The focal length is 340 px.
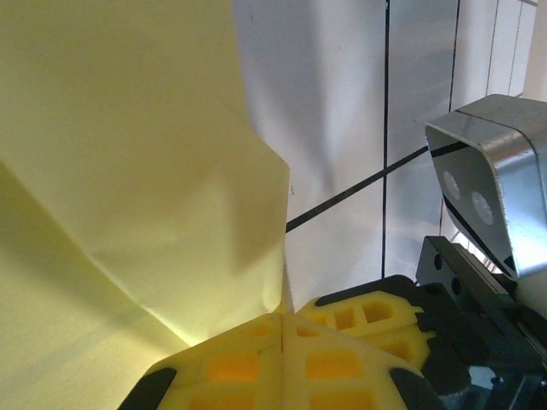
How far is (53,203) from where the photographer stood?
0.070 m

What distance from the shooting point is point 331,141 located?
0.139 meters

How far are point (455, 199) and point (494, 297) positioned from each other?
3.6 centimetres

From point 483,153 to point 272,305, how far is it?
0.085 m

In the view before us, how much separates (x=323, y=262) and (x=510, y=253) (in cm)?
7.4

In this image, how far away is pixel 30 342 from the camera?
2.80 inches

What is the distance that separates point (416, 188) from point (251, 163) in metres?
0.148

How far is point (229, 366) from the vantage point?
73mm

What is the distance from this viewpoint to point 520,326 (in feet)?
0.364

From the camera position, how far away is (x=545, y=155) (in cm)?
7.5

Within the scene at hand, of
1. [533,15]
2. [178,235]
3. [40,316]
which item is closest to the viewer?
[40,316]

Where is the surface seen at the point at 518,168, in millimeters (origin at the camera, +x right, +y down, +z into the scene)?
(57, -8, 79)

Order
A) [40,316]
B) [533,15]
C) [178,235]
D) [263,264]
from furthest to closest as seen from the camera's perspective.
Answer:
[533,15] → [263,264] → [178,235] → [40,316]

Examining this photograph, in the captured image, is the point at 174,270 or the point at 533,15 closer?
the point at 174,270

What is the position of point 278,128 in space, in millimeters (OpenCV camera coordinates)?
(2, -26, 116)

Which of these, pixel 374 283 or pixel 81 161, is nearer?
pixel 81 161

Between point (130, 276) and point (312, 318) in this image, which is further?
point (312, 318)

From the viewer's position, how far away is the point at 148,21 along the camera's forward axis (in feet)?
0.254

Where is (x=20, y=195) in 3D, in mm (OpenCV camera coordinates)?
(-49, -2, 65)

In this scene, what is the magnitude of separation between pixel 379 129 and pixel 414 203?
7.5 cm

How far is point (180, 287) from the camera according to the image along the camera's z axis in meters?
0.096

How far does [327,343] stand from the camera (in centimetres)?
7.4
